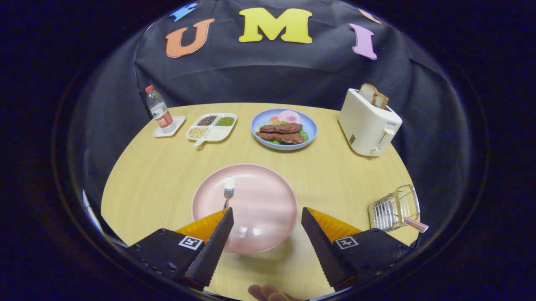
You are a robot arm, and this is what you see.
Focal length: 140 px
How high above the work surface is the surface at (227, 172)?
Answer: Its height is 0.022 m.
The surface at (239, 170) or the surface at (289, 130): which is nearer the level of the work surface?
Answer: It's the surface at (239, 170).
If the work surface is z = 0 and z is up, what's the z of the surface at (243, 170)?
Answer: It's 0.019 m up.
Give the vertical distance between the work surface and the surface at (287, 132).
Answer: It's 0.039 m up.
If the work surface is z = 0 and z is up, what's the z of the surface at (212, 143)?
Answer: It's 0.000 m up.
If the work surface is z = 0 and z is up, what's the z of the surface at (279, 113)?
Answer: Its height is 0.029 m.
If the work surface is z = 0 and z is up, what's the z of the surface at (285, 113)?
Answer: It's 0.033 m up.
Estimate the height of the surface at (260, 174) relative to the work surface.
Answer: It's 0.015 m up.
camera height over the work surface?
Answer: It's 0.270 m up.
